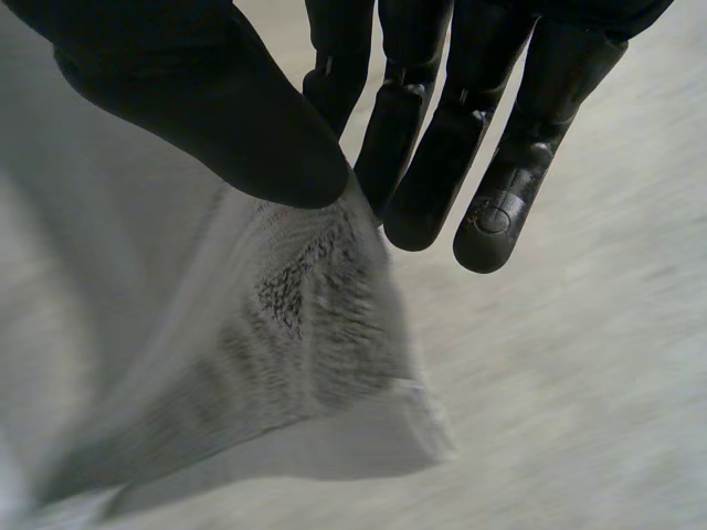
> Find the depth of the spot at x=703, y=332. [millimeters]
603 mm
> Depth of the spot at x=390, y=452 from the viewer? [millimeters]
536 mm
> Estimate the camera's range to the spot at x=92, y=464. [millimeters]
505 mm
